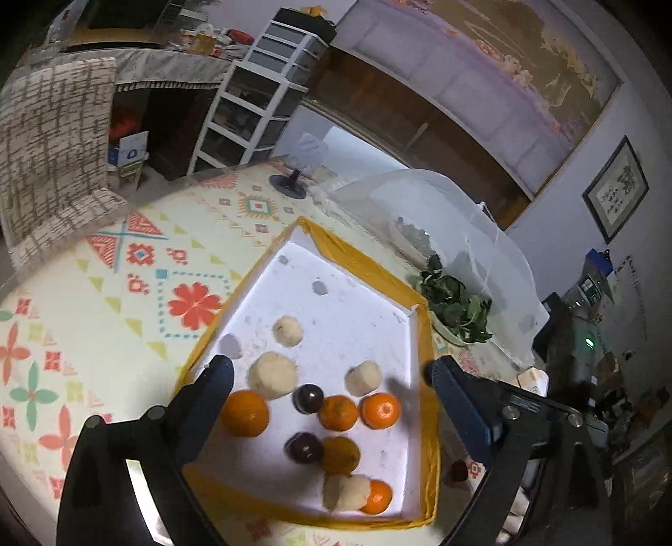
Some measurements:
**Need to know the nearer one: the spot at (314, 321) or the patterned worktop at (125, 302).**
patterned worktop at (125, 302)

**Depth of the spot at (526, 209) from the viewer (cm)? Just the number.**
119.4

**distance from camera to the spot at (153, 326) (cm)? Just the number.**
17.9

**Next, the distance between the spot at (178, 276) and the patterned worktop at (125, 302). (in cm) Just the number.**
6.4

**Any idea how far the spot at (304, 80) is from the spot at (153, 326) (cm)? Just the number.**
153.4

**Depth of the spot at (164, 176) from the viewer (cm)? Just the number.**
133.5

**How much distance separates the camera from the spot at (264, 83) (cm)? Just the number.**
100.3

**Which one is less deep in the scene, the spot at (304, 80) or the spot at (178, 276)?**
spot at (178, 276)

